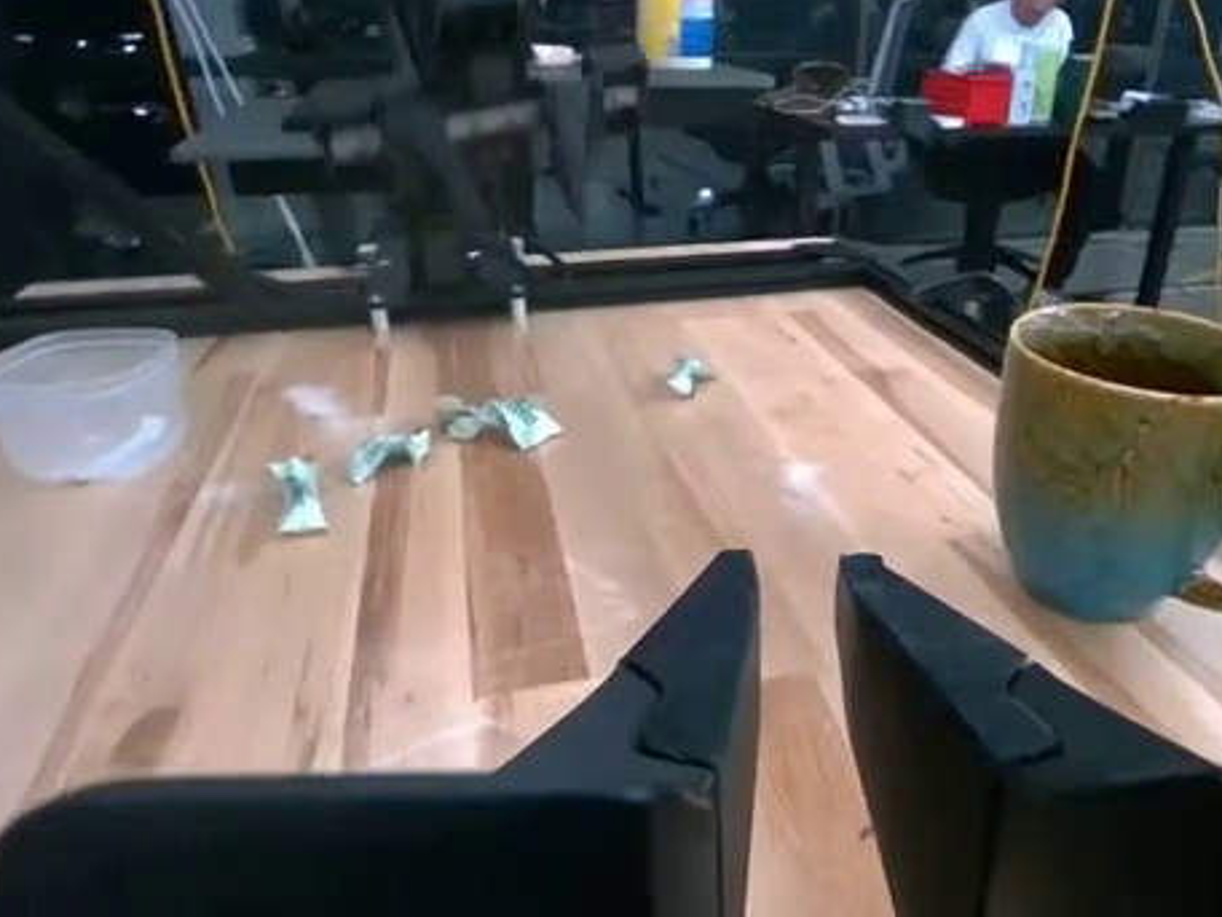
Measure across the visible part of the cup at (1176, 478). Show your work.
Actual span ≈ 12.0 cm
Edges: (1176, 312), (1176, 596)
Span in the image = 596 − 312 = 284 px
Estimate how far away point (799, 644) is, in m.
0.35
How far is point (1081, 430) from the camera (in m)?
0.31
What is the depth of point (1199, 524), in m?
0.32
